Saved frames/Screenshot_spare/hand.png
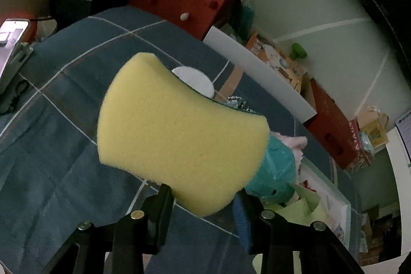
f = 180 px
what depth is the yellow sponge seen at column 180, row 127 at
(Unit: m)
0.089 m.
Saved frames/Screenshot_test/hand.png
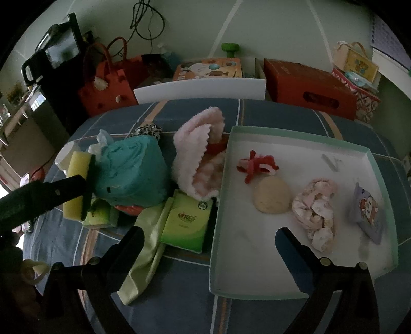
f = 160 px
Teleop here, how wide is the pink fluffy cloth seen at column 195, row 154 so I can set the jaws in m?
0.070 m.
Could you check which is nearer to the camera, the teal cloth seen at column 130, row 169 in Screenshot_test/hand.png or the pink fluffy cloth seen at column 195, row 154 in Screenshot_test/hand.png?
The teal cloth.
